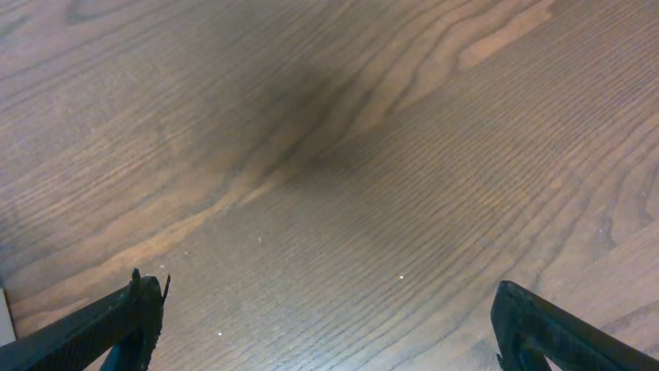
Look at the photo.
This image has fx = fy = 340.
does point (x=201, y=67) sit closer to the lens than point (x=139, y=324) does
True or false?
False

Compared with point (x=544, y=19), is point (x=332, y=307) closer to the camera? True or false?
True

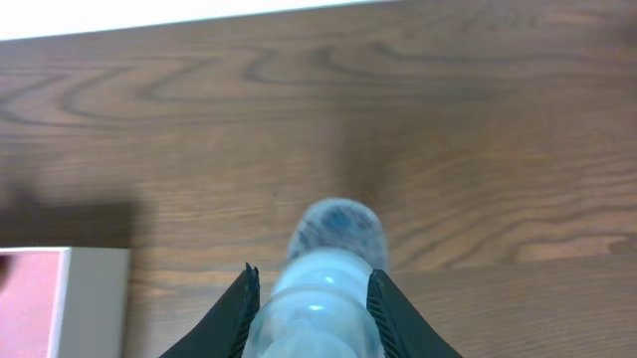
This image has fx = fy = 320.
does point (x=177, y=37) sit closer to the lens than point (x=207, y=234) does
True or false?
False

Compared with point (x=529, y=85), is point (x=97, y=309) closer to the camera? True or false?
True

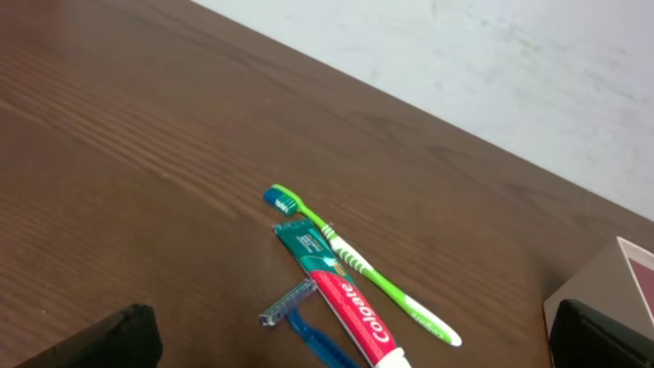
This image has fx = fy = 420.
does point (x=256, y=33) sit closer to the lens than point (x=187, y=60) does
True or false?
False

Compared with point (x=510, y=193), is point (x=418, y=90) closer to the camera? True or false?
False

